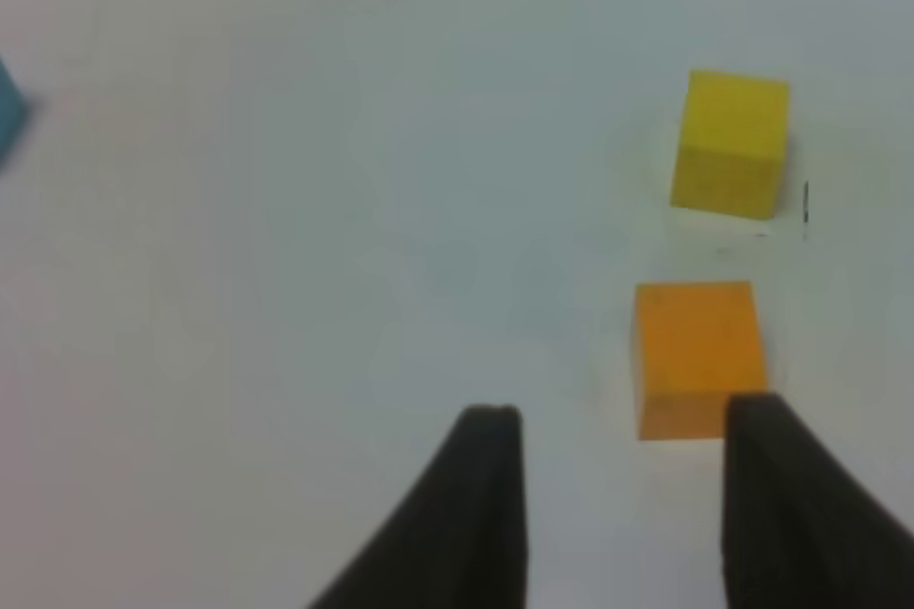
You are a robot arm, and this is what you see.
Question: Say whether the orange cube is less than 0.1 m from the pincer tips. Format: JSON
Answer: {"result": false}

